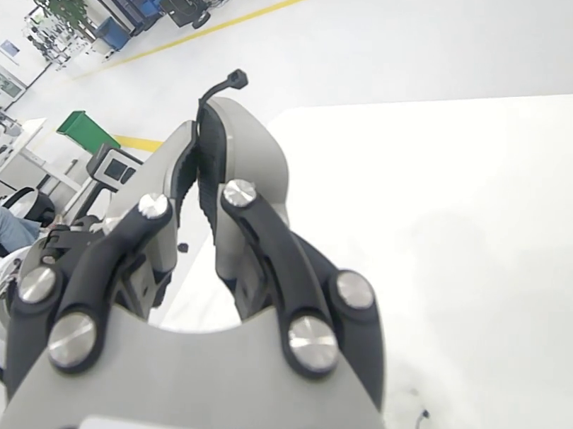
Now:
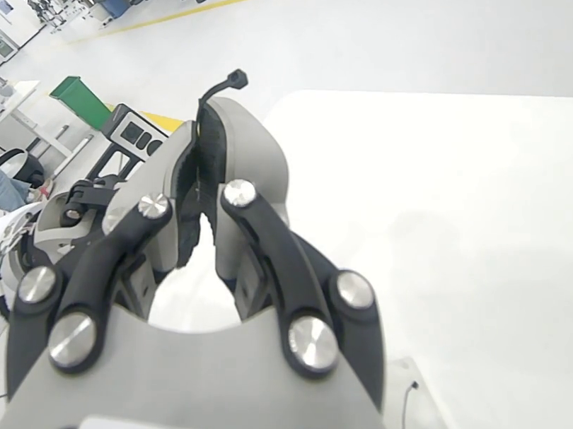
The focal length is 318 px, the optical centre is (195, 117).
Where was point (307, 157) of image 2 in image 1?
[302, 175]
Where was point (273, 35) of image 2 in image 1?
[270, 53]
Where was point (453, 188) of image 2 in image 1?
[446, 196]
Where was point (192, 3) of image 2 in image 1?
[189, 29]
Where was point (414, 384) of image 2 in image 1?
[425, 412]
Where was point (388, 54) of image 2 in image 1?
[384, 62]
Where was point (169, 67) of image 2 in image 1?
[171, 93]
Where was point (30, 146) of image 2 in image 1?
[40, 184]
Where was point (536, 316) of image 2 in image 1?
[542, 327]
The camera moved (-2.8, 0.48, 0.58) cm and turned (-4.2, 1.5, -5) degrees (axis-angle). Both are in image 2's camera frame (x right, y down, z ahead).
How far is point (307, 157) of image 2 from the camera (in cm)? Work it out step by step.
Match in image 1: (302, 175)
Lens distortion: small
With the camera's turn undone = (302, 175) rotated by (4.2, -1.5, 5) degrees = (287, 159)
Parallax in x = 287 - 307 = -20 px
Pixels from centre = 287 - 195 = 92 px
Depth = (focal length * move right - pixels from centre * move ahead) / parallax = (318 * (-2.8) - 92 * 0.58) / (-20) = (-890.4 - 53.36) / (-20) = -943.76 / (-20) = 47.2 cm
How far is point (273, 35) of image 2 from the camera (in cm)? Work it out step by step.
Match in image 1: (270, 53)
Lens distortion: small
With the camera's turn undone = (270, 53) rotated by (4.2, -1.5, 5) degrees = (269, 35)
Parallax in x = 269 - 273 = -4 px, too small to triangulate
Depth: about 214.1 cm
